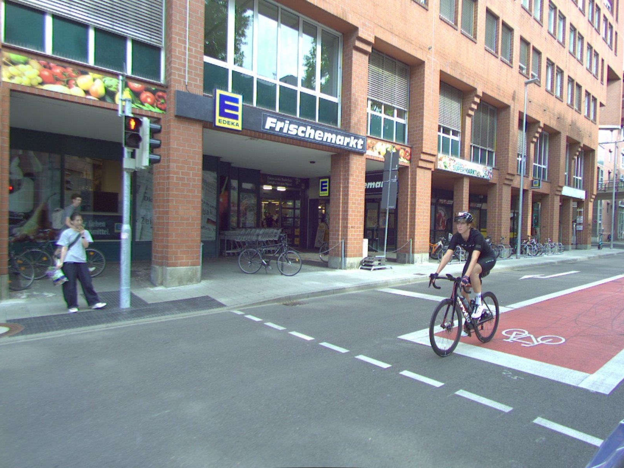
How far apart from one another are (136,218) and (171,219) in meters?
4.20

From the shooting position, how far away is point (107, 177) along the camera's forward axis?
45.4 ft

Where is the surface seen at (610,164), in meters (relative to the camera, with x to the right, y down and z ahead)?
(37.31, -8.33, 47.29)

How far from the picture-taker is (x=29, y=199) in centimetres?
1057

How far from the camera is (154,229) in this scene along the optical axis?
30.0ft

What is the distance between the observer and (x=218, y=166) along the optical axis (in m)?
14.9

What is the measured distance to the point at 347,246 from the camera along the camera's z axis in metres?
12.4

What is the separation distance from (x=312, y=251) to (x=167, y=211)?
9.20m

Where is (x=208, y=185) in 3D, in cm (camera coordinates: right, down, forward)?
(-366, -165, 1374)

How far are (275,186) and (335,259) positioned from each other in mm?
8427

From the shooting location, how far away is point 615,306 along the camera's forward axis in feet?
24.8

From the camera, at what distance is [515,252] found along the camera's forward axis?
71.4ft

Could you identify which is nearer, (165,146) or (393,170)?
(165,146)

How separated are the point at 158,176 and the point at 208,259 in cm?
471

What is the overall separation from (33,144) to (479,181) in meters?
18.6

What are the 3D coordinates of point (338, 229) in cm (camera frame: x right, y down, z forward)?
(87, -16, 1255)

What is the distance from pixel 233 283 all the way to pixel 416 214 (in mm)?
8207

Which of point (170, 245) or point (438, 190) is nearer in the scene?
point (170, 245)

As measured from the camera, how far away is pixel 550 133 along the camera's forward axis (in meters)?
24.4

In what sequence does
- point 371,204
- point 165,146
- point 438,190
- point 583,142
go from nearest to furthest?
point 165,146 < point 371,204 < point 438,190 < point 583,142

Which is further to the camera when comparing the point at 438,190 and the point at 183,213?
the point at 438,190

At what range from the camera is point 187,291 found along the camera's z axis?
830 centimetres

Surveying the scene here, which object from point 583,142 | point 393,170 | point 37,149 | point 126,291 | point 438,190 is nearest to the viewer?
point 126,291
